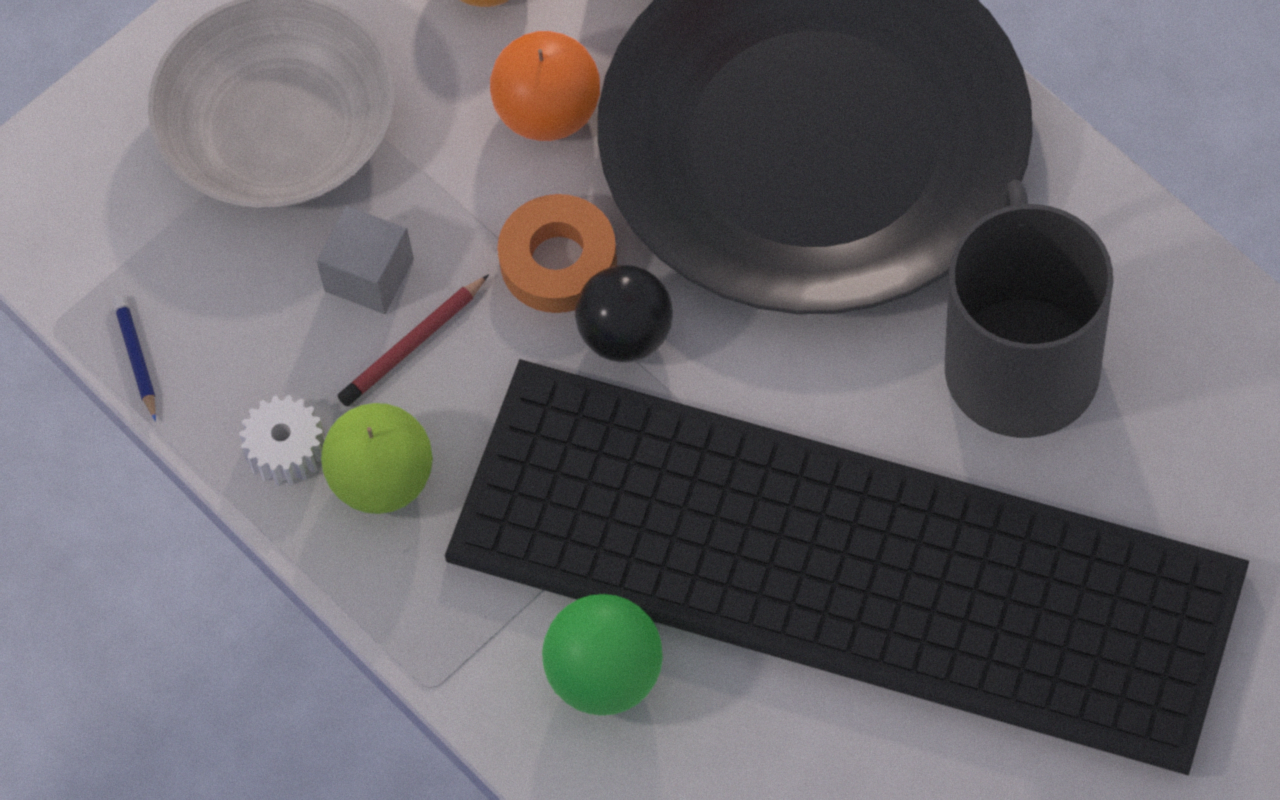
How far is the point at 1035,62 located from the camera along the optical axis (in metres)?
3.289

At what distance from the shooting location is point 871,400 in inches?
85.51

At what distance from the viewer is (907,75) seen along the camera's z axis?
89.00 inches

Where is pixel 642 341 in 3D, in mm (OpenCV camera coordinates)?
(1, -34, 2150)

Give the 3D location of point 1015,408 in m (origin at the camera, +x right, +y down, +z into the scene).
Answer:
(0.212, 0.005, 2.123)

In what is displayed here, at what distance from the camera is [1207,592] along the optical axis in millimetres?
2093

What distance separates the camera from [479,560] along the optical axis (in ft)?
6.967

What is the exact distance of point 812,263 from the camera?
7.230ft

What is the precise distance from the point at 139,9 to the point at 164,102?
1.132 m

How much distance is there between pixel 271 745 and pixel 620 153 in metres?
0.966

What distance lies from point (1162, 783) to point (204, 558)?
1.245 meters

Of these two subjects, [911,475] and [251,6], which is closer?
[911,475]

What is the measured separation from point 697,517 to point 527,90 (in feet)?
0.920

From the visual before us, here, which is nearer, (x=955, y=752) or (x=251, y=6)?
(x=955, y=752)

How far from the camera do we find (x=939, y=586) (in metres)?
2.103

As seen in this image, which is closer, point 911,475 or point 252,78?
point 911,475

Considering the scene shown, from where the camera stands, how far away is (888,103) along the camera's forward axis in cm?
225.3
